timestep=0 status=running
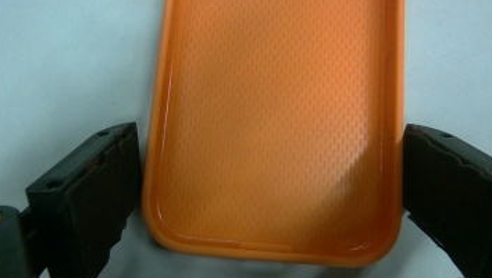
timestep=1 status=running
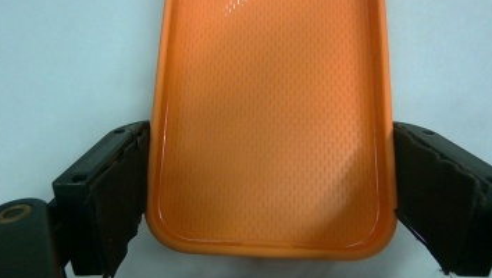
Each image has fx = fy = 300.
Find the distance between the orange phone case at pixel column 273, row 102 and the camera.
around 97 mm
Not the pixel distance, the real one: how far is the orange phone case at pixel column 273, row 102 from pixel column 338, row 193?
around 34 mm
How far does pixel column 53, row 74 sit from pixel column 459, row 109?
around 167 mm
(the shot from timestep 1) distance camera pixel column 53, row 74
around 128 mm
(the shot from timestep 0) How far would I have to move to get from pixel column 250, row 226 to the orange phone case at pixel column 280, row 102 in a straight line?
around 37 mm
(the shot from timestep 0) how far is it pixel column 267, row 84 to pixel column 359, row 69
around 28 mm
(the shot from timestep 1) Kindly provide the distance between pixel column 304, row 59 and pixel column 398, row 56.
around 49 mm
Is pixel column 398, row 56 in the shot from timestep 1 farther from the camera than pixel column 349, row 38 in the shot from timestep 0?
yep
